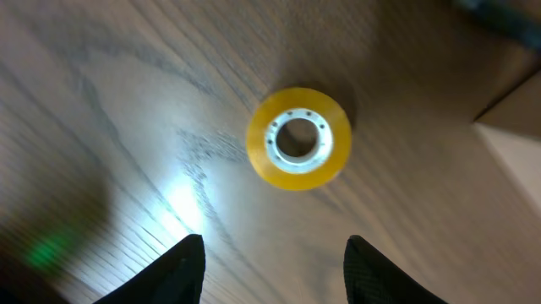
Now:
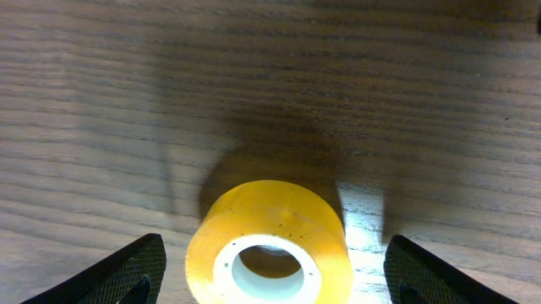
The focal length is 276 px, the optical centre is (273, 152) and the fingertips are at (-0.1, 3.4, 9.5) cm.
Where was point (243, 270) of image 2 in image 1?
[279, 151]
